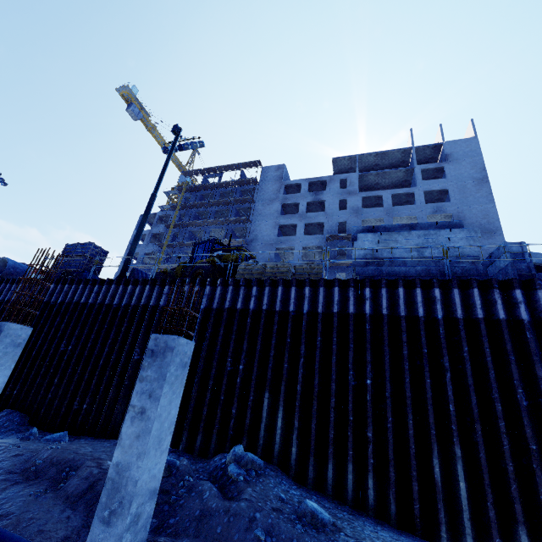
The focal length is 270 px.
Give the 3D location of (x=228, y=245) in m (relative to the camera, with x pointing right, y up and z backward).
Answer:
(-2.53, 1.53, -16.06)

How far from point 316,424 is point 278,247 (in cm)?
3305

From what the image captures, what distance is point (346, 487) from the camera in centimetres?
689

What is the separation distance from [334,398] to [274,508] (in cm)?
322

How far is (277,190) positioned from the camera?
44625mm

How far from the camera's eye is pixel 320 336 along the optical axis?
8711 millimetres

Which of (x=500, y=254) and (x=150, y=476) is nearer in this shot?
(x=150, y=476)

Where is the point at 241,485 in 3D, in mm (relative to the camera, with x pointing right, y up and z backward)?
(-643, -4725, -5965)

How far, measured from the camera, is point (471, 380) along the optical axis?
708 centimetres

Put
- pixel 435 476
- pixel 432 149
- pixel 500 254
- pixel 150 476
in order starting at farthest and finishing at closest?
1. pixel 432 149
2. pixel 500 254
3. pixel 435 476
4. pixel 150 476

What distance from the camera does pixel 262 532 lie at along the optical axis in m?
4.70

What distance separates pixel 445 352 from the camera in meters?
7.52

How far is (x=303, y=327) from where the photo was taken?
29.5ft

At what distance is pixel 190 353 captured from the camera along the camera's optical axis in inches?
215

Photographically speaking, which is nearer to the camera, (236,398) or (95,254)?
(236,398)

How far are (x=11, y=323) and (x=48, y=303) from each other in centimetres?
801

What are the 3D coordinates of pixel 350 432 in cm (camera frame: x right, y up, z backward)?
(215, -438, -736)

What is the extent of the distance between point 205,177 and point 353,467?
5221 centimetres

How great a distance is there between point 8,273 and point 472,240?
24224 millimetres

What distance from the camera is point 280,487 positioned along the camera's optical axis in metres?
6.38

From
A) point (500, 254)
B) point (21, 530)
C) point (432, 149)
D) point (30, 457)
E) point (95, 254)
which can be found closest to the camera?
point (21, 530)

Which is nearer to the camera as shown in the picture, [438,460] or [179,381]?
[179,381]

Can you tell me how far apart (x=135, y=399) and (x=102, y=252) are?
47.0 ft
